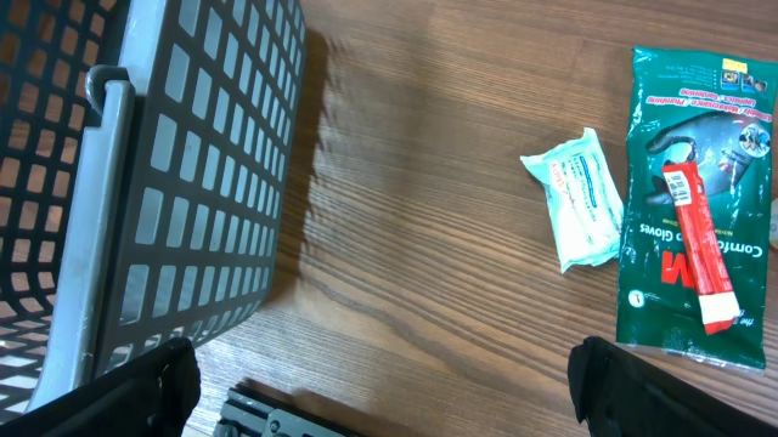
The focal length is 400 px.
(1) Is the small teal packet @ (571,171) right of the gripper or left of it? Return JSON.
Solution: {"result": "right"}
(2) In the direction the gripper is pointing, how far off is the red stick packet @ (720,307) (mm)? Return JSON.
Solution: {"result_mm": 204}
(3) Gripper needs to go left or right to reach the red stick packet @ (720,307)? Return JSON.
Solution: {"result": "right"}
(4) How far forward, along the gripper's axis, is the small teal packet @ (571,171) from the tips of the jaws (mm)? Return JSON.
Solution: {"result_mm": 275}
